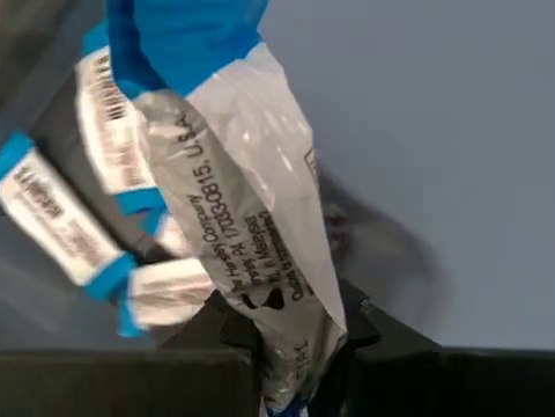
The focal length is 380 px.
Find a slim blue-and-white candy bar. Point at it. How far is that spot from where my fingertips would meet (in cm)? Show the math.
Where the fingertips would meet: pixel (276, 278), depth ≈ 11.0 cm
Slim blue-and-white candy bar: pixel (36, 197), depth ≈ 18.9 cm
Ahead = object depth − fingertip depth = 18.9 − 11.0 = 7.9 cm
Right of the fingertips ≈ -11.4 cm
Down from the fingertips ≈ -2.7 cm
Distance = √(ahead² + right² + down²) = √(7.9² + (-11.4)² + (-2.7)²) = 14.1 cm
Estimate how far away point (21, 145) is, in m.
0.19
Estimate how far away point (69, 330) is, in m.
0.20
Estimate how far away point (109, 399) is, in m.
0.04
